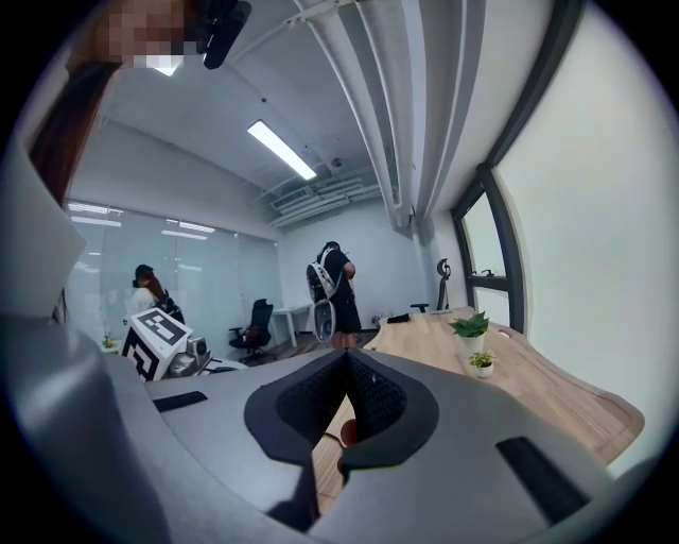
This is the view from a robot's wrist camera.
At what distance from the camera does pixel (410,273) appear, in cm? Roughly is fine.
About 291 cm
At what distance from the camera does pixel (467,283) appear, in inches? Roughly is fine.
About 66 in
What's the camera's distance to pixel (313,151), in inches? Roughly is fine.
About 92 in
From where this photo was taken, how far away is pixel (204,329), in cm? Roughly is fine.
About 192 cm
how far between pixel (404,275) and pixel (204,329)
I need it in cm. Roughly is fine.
About 354 cm
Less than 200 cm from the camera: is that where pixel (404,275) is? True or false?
False
